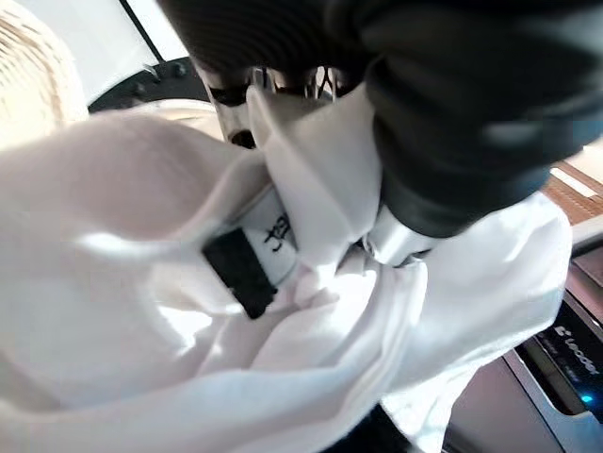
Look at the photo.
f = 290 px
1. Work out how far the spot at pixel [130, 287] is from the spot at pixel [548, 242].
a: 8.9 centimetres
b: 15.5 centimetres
b
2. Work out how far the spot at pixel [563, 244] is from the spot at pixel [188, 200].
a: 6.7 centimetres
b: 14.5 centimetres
b
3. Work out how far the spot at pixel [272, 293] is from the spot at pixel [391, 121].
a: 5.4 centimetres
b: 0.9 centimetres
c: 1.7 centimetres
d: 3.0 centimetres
a
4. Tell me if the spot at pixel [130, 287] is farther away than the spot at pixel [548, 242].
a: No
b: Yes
a
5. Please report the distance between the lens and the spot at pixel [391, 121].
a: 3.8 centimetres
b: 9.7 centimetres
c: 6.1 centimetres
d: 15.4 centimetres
c
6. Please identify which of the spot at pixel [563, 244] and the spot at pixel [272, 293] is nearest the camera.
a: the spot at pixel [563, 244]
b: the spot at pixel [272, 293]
b
